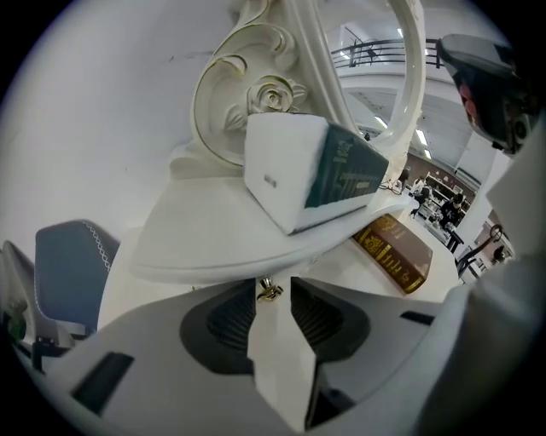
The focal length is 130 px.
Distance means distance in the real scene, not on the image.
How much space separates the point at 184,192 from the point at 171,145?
8.7 centimetres

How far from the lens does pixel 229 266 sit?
0.069 metres

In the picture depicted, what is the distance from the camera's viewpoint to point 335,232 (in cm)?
11.0

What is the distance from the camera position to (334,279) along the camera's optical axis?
0.567 feet

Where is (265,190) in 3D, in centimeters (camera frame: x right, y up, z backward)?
(-0.7, 2.3, -10.5)

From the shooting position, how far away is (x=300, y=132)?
0.202 ft

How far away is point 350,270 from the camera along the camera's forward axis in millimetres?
188

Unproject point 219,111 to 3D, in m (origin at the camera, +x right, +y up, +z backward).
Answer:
(-0.063, 0.124, -0.119)

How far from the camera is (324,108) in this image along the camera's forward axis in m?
0.146

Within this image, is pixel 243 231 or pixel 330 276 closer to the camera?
pixel 243 231

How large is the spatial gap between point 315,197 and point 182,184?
156 millimetres

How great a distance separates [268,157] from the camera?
9.2 cm

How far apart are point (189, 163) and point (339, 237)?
191mm

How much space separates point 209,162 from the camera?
149 millimetres

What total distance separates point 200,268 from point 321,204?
0.086m

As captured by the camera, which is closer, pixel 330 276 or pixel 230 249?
pixel 230 249

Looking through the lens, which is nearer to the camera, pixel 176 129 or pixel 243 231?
pixel 243 231

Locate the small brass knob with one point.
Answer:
(270, 291)
